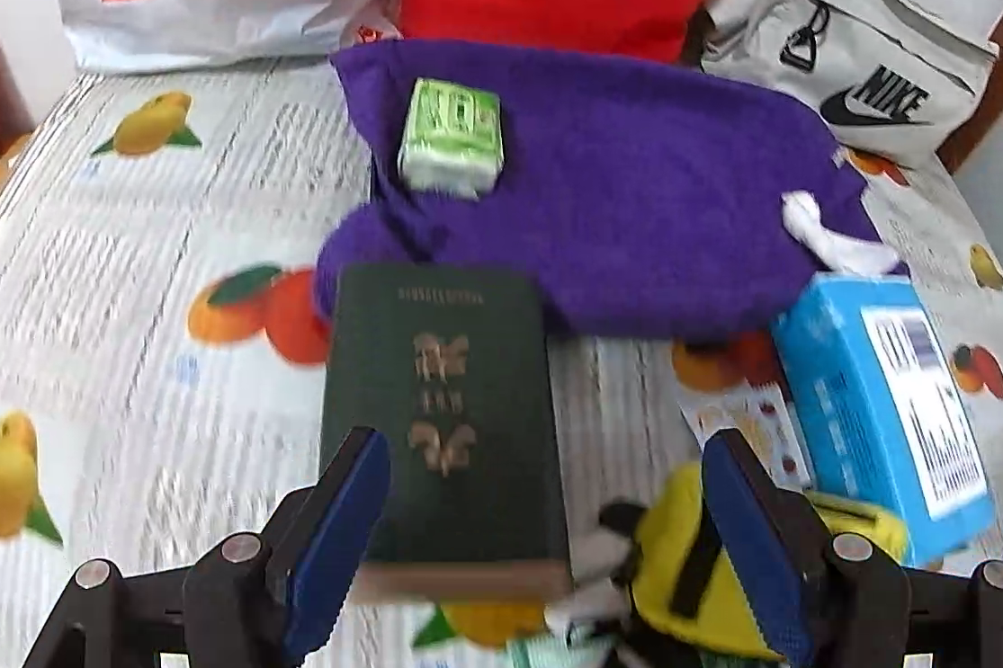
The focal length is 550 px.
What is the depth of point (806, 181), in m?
0.38
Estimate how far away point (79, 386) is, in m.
0.19
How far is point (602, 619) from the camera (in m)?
0.19
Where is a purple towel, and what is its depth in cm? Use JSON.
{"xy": [627, 191], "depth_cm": 34.2}
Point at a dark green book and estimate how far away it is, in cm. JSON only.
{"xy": [447, 416], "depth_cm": 17.3}
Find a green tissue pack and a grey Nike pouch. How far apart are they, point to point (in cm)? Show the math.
Green tissue pack: pixel (452, 138), depth ≈ 28.9 cm
Grey Nike pouch: pixel (852, 66), depth ≈ 39.7 cm
Gap in the image plane ≈ 33.6 cm
Depth gap = 39.7 − 28.9 = 10.8 cm
Straight-line distance = √(gap in the image plane² + depth gap²) = √(33.6² + 10.8²) = 35.3 cm
